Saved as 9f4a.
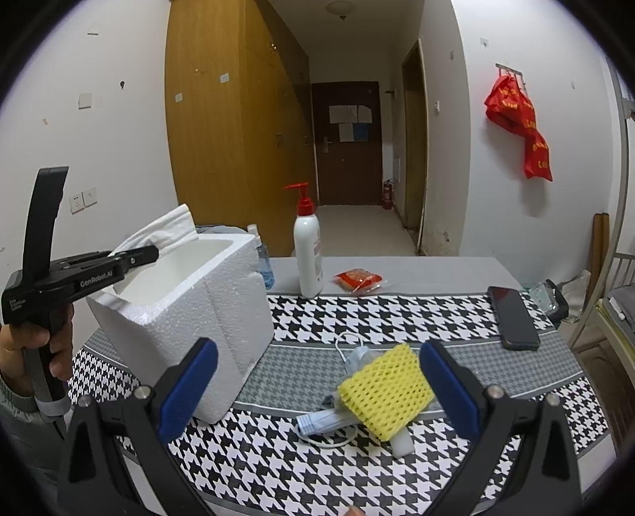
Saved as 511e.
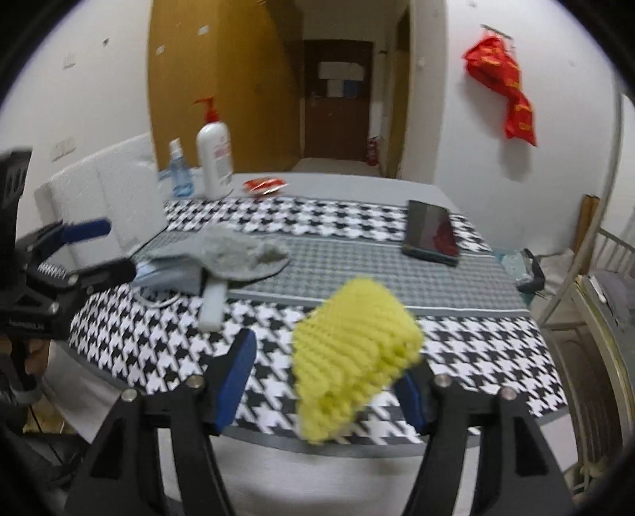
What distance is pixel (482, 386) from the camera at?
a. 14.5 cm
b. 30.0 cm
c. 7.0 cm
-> a. 14.5 cm
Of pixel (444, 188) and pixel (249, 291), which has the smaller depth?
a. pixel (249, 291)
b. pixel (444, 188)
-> a. pixel (249, 291)
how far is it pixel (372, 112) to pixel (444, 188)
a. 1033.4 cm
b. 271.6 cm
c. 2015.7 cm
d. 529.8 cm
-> b. 271.6 cm
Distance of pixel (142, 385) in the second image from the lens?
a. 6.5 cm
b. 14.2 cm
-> b. 14.2 cm
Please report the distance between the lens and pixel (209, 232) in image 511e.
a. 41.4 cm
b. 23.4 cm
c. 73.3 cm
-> b. 23.4 cm
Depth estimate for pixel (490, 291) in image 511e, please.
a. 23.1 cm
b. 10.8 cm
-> a. 23.1 cm
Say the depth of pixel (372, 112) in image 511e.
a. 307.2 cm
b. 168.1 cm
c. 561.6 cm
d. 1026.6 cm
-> a. 307.2 cm
